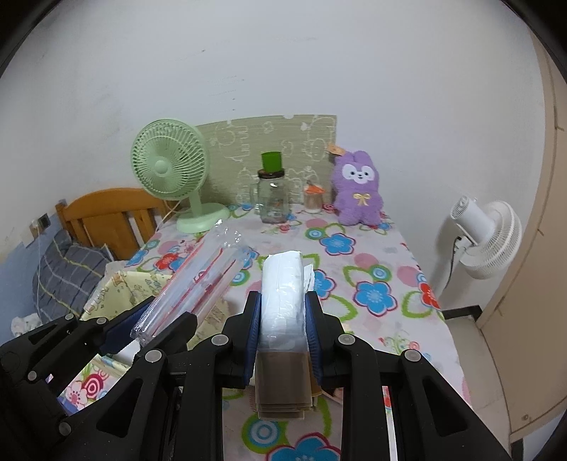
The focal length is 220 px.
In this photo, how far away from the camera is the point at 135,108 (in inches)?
21.28

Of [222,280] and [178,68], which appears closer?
[222,280]

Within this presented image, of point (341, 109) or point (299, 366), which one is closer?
point (299, 366)

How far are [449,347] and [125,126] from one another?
1.092 metres

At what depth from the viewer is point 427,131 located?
0.510 metres

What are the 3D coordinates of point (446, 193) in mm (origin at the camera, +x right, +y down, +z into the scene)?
(592, -179, 607)

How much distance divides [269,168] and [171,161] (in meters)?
0.240

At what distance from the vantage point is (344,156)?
571 mm

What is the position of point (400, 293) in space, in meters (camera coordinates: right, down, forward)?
(0.216, 0.091, 0.348)

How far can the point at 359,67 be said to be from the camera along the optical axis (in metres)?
0.441

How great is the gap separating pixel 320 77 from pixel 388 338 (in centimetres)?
64.4

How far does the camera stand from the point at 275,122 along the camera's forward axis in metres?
0.570

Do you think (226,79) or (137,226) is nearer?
(226,79)

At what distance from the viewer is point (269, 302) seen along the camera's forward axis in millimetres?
113

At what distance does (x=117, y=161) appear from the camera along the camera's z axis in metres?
0.655

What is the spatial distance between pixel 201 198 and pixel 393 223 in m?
0.630

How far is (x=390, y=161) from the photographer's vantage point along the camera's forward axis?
0.589 meters

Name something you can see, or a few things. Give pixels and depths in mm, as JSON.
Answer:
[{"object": "white tissue pack", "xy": [284, 301], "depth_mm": 113}]
